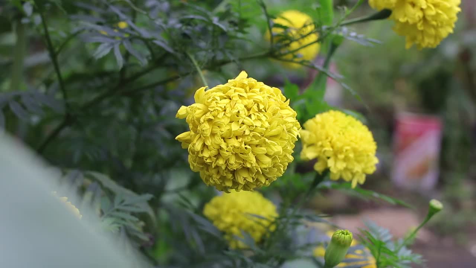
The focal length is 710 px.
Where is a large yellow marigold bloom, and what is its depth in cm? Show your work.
Pixel: (239, 134)
Opposite edges: (182, 145), (298, 122)
Span in the image = sqrt((298 - 182)**2 + (145 - 122)**2) = 118 px
Actual span ~ 7.0 cm
Depth = focal length * actual span / span in the image = 710 * 7.0 / 118 = 42.1 cm
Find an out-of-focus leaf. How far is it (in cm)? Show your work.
Pixel: (362, 192)
Opposite edges: (321, 183), (411, 207)
Span in the image = sqrt((411 - 321)**2 + (207 - 183)**2) = 93 px
Actual span ~ 6.7 cm
Depth = focal length * actual span / span in the image = 710 * 6.7 / 93 = 51.2 cm
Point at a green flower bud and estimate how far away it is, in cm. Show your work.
Pixel: (337, 248)
Opposite edges: (326, 267), (347, 230)
Span in the image = sqrt((347 - 326)**2 + (267 - 230)**2) = 43 px
Actual span ~ 2.7 cm
Depth = focal length * actual span / span in the image = 710 * 2.7 / 43 = 44.6 cm
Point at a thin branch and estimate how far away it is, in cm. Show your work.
Pixel: (55, 62)
Opposite edges: (39, 8), (69, 115)
Span in the image = sqrt((69 - 39)**2 + (115 - 8)**2) = 111 px
Actual span ~ 8.3 cm
Depth = focal length * actual span / span in the image = 710 * 8.3 / 111 = 53.1 cm
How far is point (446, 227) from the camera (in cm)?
123.4
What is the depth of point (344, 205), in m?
1.298
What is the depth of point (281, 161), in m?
0.420
